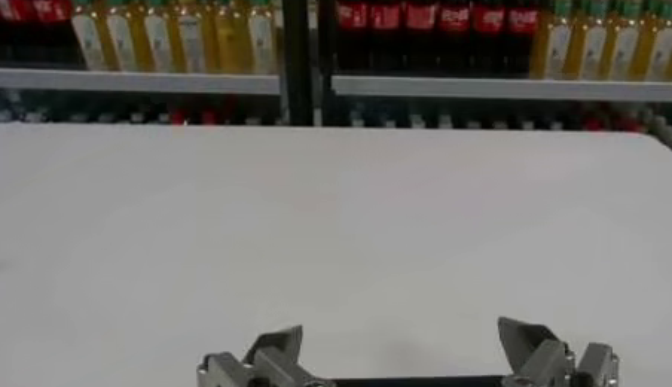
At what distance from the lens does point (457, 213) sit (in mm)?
429

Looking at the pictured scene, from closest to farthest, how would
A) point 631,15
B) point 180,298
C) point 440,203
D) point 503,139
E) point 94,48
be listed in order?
point 180,298, point 440,203, point 503,139, point 631,15, point 94,48

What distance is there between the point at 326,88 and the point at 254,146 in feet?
1.659

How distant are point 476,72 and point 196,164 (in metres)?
0.737

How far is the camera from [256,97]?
1.295 metres

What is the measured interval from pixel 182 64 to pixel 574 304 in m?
0.999

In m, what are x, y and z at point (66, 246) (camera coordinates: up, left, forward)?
(-0.041, 0.206, 0.401)

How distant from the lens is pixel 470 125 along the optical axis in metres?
1.219

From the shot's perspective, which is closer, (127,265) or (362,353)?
(362,353)

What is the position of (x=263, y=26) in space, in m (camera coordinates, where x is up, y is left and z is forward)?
(0.342, 0.144, 1.061)

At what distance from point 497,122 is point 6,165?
1010 mm

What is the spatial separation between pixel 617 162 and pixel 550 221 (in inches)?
6.56

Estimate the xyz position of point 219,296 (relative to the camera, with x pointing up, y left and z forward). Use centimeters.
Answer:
(-7.0, 7.8, 34.0)

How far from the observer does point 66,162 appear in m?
0.534

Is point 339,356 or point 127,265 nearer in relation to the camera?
point 339,356

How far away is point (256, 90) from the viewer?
3.575 ft

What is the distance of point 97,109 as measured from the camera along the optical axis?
136.6 centimetres

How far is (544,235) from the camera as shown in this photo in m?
0.393

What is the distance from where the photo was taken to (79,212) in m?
0.447

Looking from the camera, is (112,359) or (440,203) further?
(440,203)

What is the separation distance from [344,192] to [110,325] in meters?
0.225

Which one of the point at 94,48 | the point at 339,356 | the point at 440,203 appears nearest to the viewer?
the point at 339,356

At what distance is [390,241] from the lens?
391 mm
